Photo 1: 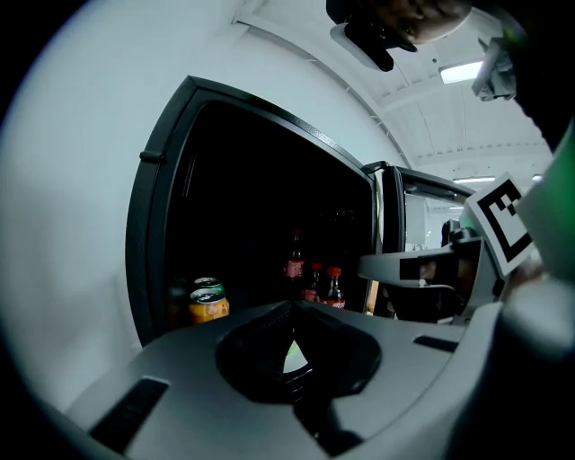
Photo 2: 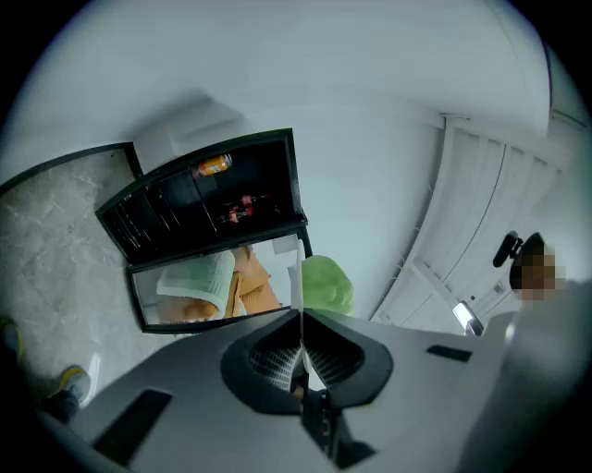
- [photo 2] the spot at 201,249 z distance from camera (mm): 531
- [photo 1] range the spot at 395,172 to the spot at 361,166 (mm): 71
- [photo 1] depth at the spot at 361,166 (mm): 251
